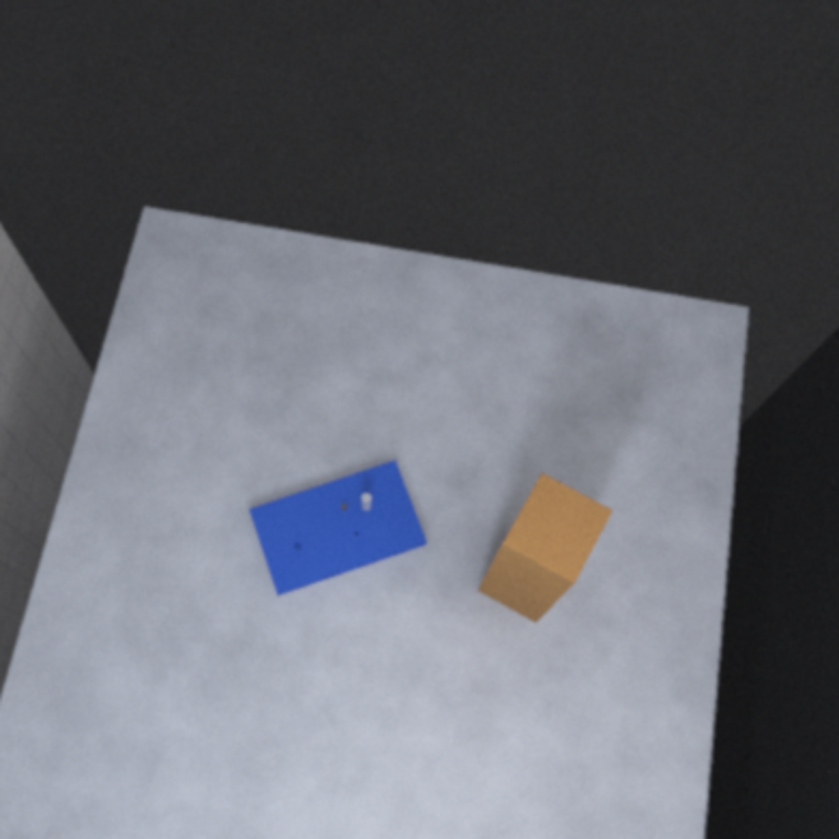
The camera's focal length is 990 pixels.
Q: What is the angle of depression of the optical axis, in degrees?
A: 68
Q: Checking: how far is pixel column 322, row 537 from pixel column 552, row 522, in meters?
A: 0.269
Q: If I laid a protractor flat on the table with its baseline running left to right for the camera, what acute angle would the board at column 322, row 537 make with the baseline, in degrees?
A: 21
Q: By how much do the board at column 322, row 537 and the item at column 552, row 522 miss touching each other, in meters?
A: 0.068
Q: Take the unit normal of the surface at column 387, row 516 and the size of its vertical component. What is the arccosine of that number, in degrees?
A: 0
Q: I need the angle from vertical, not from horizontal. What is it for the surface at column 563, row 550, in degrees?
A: 90
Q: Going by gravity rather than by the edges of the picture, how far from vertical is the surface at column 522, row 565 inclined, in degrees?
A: 1
